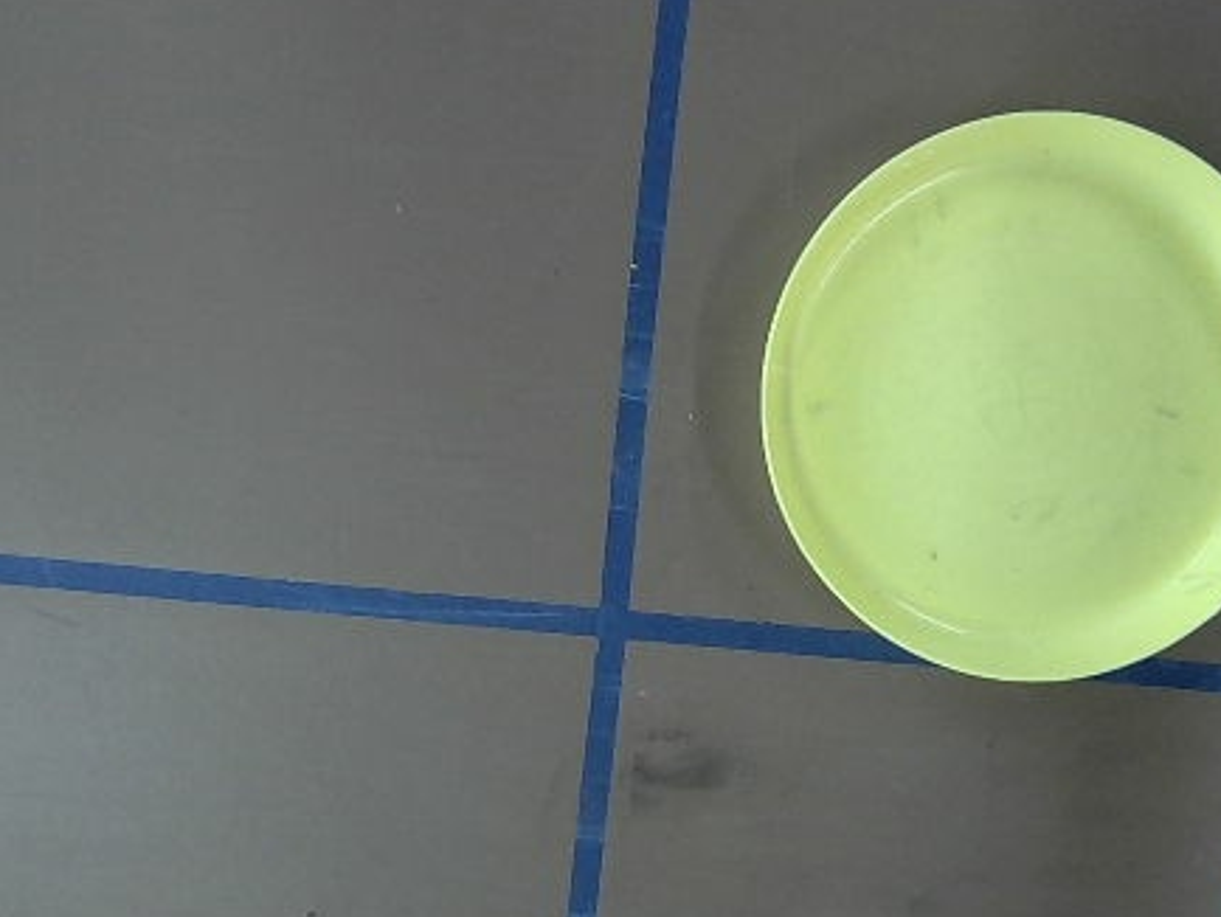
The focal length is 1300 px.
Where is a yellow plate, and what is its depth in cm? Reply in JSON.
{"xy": [1042, 383], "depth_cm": 43.9}
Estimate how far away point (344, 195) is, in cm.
42.7
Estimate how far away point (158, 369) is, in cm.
42.9
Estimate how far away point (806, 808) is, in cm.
45.0
